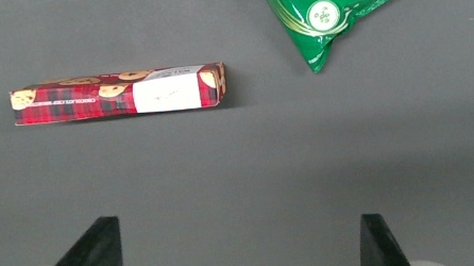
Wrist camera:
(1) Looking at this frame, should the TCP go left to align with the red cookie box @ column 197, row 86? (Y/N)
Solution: Y.
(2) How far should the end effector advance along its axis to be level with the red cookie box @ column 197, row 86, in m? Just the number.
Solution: 0.304
